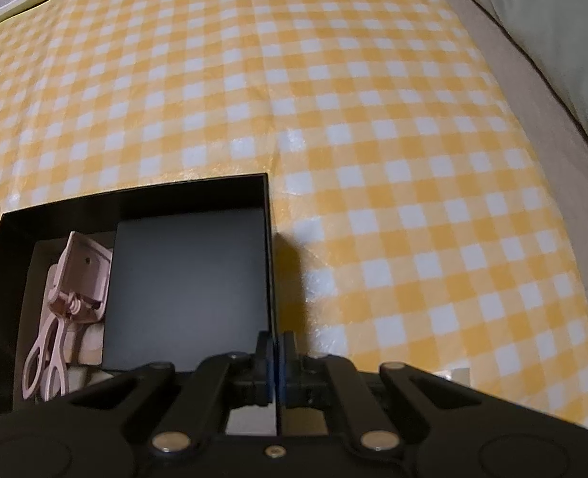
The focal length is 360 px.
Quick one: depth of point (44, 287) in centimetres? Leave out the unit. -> 22.1
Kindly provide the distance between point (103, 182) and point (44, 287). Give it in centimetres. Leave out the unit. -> 10.0
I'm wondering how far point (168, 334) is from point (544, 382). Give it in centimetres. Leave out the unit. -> 25.1
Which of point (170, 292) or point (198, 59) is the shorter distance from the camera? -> point (170, 292)
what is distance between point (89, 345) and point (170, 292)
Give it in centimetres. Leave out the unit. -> 7.8
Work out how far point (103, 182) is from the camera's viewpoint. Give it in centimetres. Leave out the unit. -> 26.6
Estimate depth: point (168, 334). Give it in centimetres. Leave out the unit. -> 17.6
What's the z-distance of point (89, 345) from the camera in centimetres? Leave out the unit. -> 19.8
